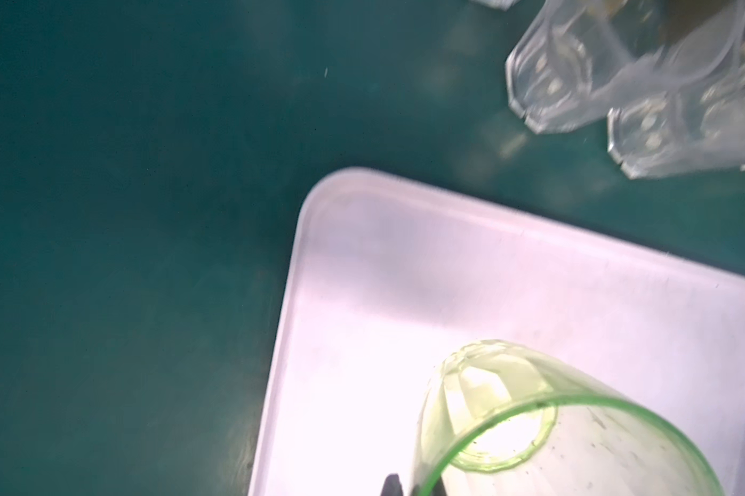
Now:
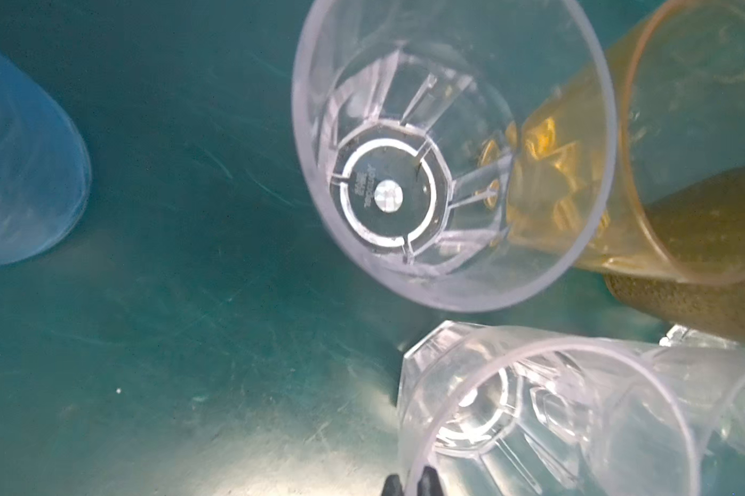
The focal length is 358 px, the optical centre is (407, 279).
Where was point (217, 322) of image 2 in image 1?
[387, 29]
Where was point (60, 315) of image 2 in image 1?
[294, 9]
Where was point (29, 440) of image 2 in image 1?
[278, 90]
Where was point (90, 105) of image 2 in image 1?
out of view
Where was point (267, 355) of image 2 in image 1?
[419, 58]
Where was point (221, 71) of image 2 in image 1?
out of view
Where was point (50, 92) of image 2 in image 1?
out of view
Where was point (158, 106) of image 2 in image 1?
out of view
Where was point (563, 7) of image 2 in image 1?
out of view
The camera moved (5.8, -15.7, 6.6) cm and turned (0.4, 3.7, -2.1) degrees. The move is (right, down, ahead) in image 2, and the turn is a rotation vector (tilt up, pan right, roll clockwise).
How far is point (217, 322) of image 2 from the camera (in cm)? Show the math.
In image 1: (387, 29)
Lens distortion: small, but non-square pixels can throw off triangulation
Depth by eye ≈ 15.0 cm
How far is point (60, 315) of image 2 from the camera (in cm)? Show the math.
In image 1: (294, 9)
Lens distortion: small, but non-square pixels can throw off triangulation
Depth by eye ≈ 13.4 cm
